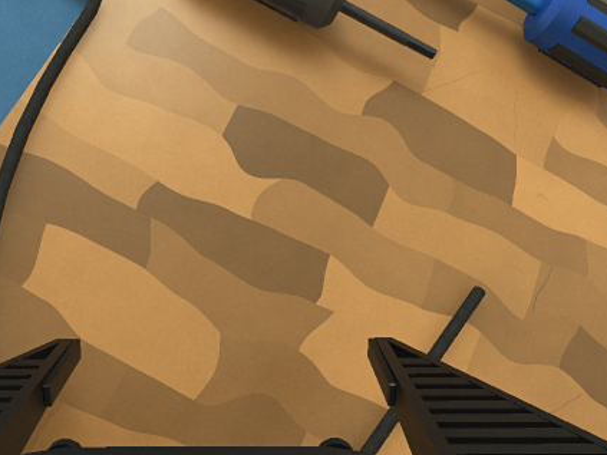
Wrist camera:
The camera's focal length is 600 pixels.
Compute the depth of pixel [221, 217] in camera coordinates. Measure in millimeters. 173
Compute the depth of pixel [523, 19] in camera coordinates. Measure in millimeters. 227
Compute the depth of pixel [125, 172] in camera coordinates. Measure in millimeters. 167
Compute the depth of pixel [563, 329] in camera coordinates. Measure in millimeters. 200
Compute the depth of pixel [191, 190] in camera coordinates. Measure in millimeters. 172
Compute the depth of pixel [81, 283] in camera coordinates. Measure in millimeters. 157
